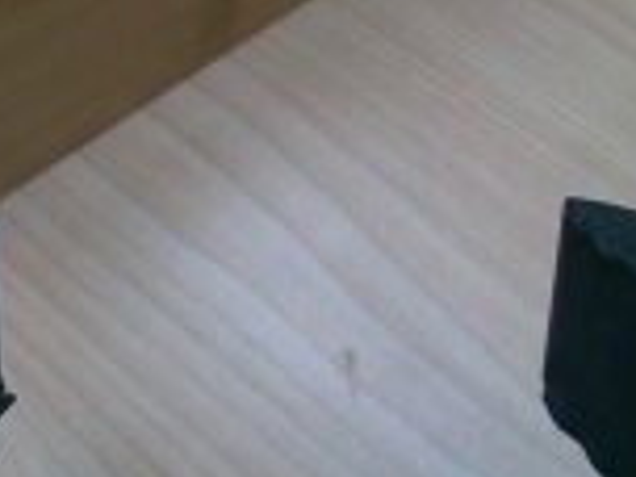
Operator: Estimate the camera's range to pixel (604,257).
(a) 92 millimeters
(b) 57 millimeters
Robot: (a)
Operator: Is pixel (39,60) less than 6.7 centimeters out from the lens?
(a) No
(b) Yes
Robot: (a)
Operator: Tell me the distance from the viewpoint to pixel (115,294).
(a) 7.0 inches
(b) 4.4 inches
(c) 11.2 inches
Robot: (a)
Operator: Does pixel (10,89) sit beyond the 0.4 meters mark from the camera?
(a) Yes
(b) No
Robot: (b)
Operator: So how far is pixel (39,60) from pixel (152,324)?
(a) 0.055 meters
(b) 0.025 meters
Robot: (a)
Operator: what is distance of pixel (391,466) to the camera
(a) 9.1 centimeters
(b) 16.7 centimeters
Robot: (b)
